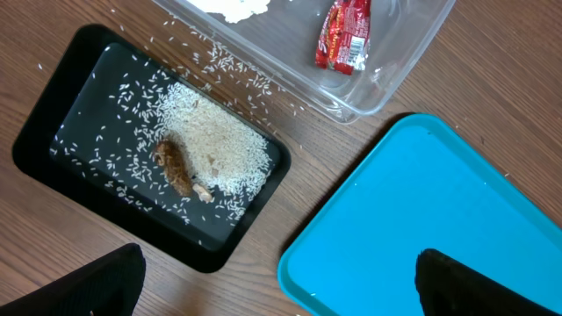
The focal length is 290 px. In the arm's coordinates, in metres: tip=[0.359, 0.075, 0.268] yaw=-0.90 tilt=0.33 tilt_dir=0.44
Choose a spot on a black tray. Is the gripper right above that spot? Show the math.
Black tray: pixel (75, 109)
Going straight down, the gripper lands at: (265, 157)
Error right in the picture: about -0.229 m
Error up in the picture: about 0.059 m
Picture right, in the arm's axes = (cos(yaw), sin(yaw)) = (cos(-0.90), sin(-0.90)) = (0.622, -0.783)
Picture up, in the arm's axes = (-sin(yaw), cos(yaw)) = (0.783, 0.622)
Move = error right * picture right + error up * picture up = -0.229 * (0.622, -0.783) + 0.059 * (0.783, 0.622) = (-0.096, 0.216) m
Target = tip + move = (0.359, 0.075) + (-0.096, 0.216) = (0.263, 0.291) m
Length of the move = sqrt((-0.096)^2 + 0.216^2) = 0.236 m
Lined up (within 0.02 m)? 0.236 >= 0.02, so no
